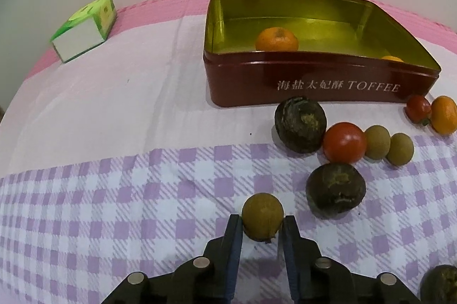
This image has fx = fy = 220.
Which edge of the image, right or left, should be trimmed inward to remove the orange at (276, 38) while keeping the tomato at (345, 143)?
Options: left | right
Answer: left
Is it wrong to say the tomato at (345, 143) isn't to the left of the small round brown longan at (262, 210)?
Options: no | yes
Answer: no
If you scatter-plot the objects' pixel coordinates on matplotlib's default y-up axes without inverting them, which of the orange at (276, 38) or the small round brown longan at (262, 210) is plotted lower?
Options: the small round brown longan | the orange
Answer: the orange
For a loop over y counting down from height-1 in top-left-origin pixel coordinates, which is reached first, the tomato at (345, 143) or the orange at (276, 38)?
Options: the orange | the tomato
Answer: the tomato
